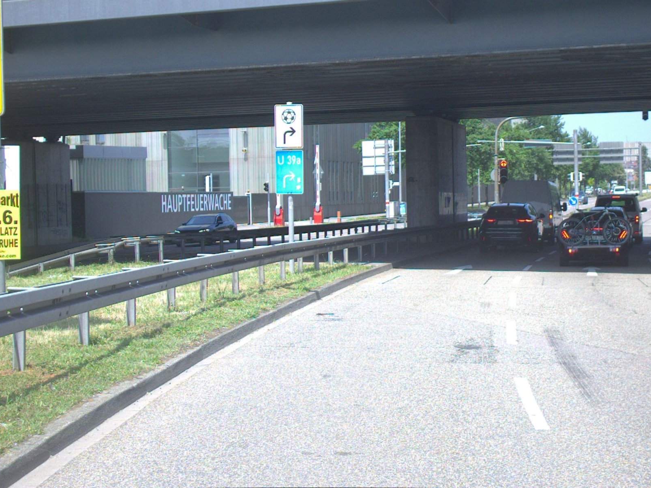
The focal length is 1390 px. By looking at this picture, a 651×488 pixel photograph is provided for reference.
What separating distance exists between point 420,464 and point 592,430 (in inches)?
79.5

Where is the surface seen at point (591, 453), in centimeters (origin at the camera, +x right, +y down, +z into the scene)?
(178, 139, 932)

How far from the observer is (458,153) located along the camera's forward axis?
178ft

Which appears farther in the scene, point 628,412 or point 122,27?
point 122,27

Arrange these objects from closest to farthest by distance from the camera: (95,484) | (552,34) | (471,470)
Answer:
(95,484)
(471,470)
(552,34)

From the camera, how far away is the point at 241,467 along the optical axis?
8696 millimetres

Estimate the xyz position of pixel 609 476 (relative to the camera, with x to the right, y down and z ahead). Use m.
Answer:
(1.73, 1.41, 8.52)

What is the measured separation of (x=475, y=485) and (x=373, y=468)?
0.89m

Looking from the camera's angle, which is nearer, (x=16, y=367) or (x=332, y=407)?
(x=332, y=407)

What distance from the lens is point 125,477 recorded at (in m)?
8.20

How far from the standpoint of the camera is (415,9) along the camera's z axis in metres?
33.0

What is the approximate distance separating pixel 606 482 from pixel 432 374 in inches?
207

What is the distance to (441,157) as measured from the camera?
52.0 metres

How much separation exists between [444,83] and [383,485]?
31.7 metres

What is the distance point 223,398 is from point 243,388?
60 centimetres

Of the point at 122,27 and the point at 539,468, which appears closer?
the point at 539,468

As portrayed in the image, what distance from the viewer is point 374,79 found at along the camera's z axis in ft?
123

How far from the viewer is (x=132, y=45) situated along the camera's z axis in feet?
118

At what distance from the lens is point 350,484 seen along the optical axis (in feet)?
26.7

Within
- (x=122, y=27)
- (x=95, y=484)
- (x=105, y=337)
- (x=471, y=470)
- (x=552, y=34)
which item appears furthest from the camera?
(x=122, y=27)

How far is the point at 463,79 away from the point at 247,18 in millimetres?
6883

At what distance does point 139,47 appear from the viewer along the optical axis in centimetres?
3599

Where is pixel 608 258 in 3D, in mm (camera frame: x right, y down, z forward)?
(7085, 365, 34971)
